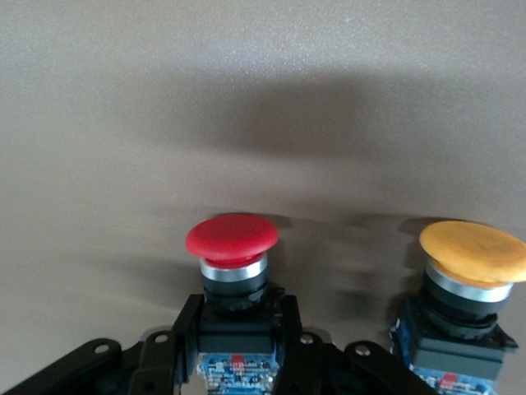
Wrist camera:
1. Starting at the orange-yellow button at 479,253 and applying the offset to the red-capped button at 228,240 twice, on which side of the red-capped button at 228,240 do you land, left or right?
Left.
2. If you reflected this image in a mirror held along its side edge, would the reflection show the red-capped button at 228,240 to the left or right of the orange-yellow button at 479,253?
Right.
